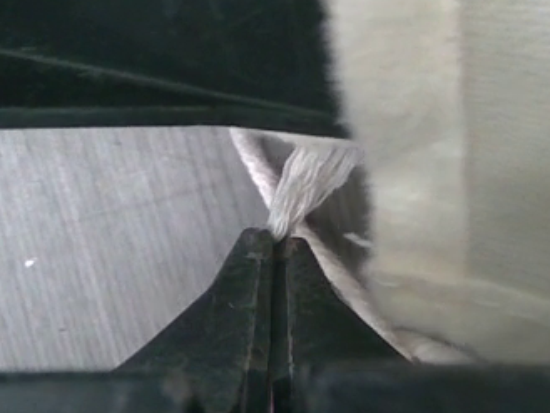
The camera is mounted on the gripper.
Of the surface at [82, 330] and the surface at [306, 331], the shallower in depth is the surface at [306, 331].
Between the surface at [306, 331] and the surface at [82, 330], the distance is 10.9 cm.
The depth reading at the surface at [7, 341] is 18.8 cm.
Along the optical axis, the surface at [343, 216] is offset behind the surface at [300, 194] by 2.9 cm.
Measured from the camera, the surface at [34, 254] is 18.6 cm away.
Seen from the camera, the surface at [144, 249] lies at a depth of 18.5 cm.
